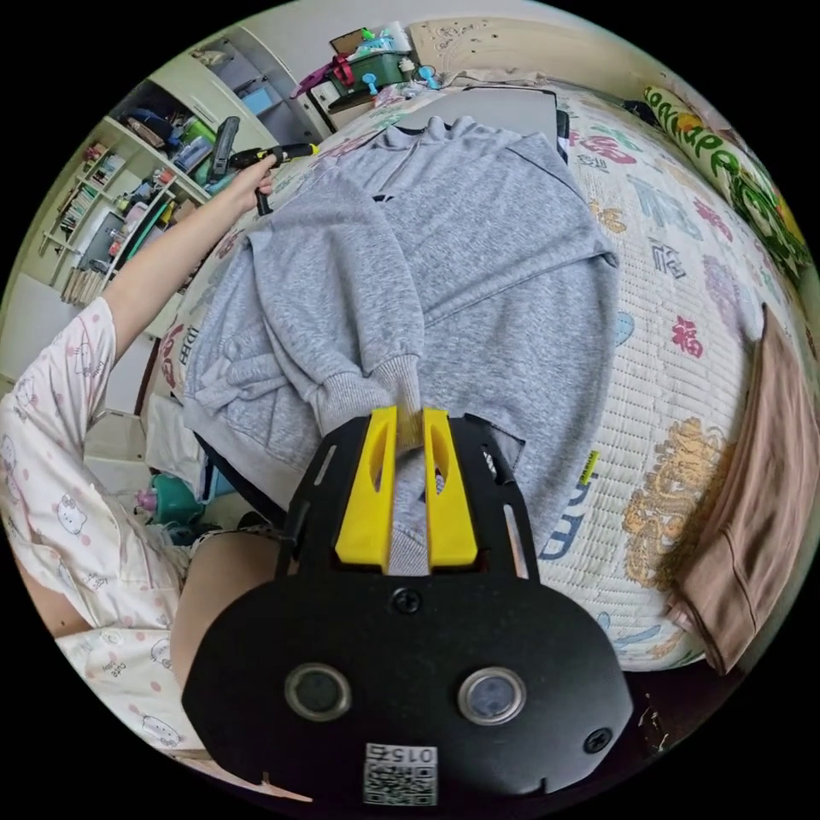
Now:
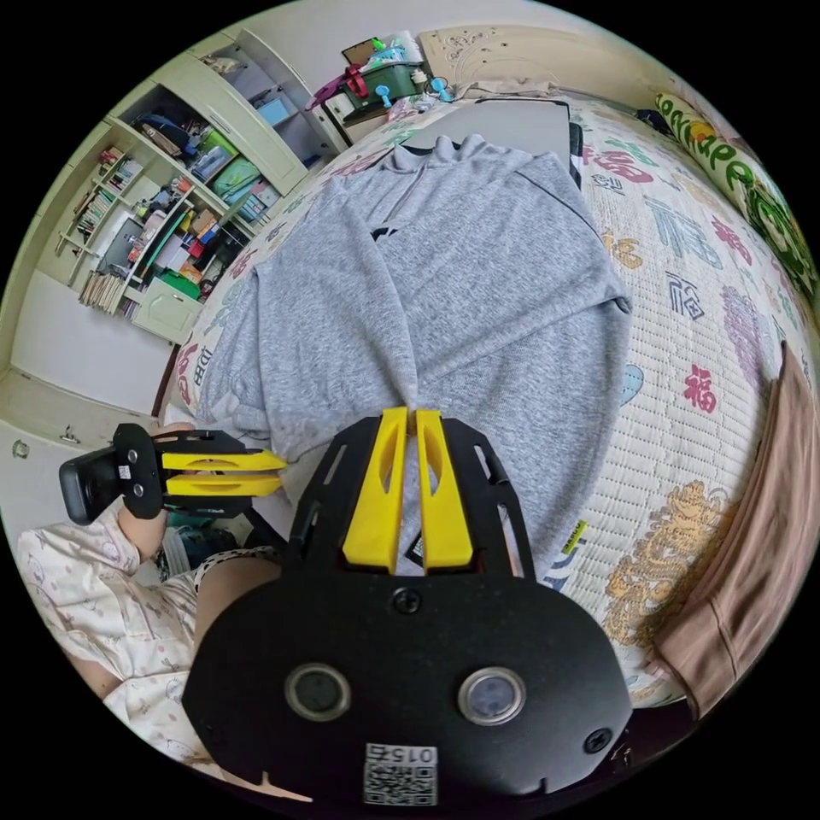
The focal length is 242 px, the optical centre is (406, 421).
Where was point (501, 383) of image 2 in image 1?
[506, 320]
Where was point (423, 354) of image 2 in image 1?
[428, 298]
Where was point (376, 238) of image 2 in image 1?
[374, 201]
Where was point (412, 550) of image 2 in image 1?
hidden
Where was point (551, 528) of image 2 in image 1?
[565, 459]
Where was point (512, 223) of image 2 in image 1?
[505, 190]
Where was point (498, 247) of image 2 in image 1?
[493, 208]
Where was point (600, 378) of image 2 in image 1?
[596, 321]
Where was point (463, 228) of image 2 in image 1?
[459, 193]
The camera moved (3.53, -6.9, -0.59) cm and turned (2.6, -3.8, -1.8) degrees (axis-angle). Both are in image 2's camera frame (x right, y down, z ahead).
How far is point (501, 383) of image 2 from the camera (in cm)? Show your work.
In image 1: (506, 320)
Lens distortion: too large to triangulate
Depth ~ 30.0 cm
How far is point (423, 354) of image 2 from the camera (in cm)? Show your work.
In image 1: (428, 298)
Lens distortion: too large to triangulate
Depth ~ 35.1 cm
